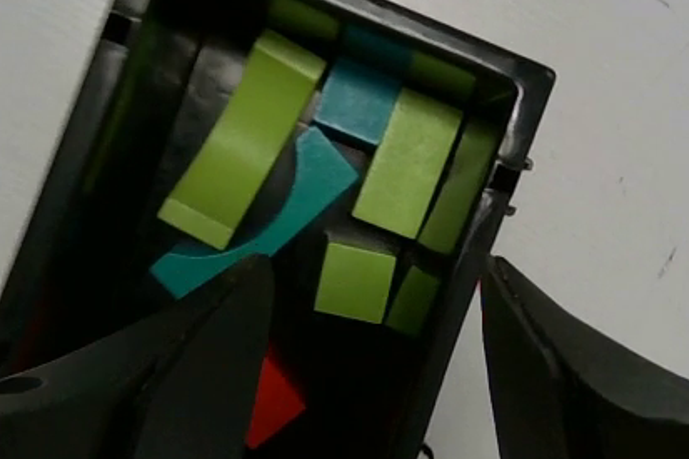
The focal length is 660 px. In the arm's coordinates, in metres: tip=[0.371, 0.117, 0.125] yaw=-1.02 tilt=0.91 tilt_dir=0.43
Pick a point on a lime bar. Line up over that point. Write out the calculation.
Lime bar: at (207, 206)
Where the gripper would land: (350, 249)
Error right in the image ≈ -0.049 m
Error up in the image ≈ 0.015 m
Image right, in the arm's axes = (cos(yaw), sin(yaw)) = (cos(-1.02), sin(-1.02)) = (0.523, -0.852)
Image up, in the arm's axes = (-sin(yaw), cos(yaw)) = (0.852, 0.523)
Move = error right × image right + error up × image up = -0.049 × (0.523, -0.852) + 0.015 × (0.852, 0.523) = (-0.013, 0.050) m
Target = tip + move = (0.371, 0.117) + (-0.013, 0.050) = (0.358, 0.167) m
Length of the move = √((-0.013)² + 0.050²) = 0.052 m
Lined up already (within 0.02 m)? 0.052 ≥ 0.02, so no
